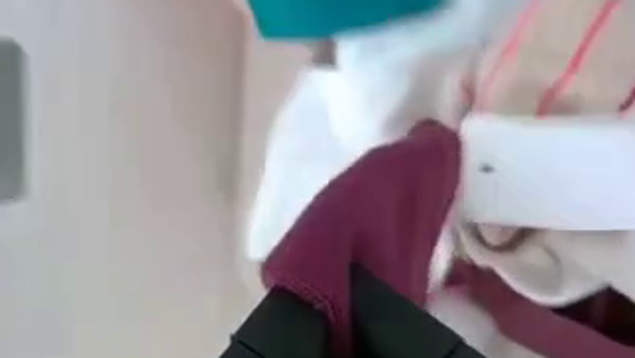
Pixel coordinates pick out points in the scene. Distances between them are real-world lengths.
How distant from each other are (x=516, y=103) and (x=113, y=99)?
0.230 m

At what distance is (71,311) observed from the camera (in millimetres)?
336

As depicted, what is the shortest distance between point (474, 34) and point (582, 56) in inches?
2.81

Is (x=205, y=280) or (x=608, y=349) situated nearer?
(x=608, y=349)

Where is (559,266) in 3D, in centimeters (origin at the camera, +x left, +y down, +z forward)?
(-8.4, 3.1, 22.9)

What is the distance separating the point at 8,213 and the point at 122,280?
0.262ft

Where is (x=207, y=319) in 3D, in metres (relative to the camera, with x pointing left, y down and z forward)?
(0.071, 0.090, 0.402)

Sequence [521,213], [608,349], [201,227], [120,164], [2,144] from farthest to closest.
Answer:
[201,227], [120,164], [2,144], [608,349], [521,213]

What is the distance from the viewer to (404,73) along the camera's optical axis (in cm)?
24.5

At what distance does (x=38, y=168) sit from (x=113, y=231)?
0.058m

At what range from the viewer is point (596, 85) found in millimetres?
188

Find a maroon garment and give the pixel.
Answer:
(394, 205)

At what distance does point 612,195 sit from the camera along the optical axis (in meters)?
0.189

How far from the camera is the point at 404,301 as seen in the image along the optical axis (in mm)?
88

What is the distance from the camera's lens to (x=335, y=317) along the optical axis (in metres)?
0.085

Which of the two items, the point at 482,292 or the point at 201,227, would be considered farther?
the point at 201,227

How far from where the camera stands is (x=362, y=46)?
10.06 inches

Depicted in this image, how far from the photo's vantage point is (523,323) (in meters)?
0.265
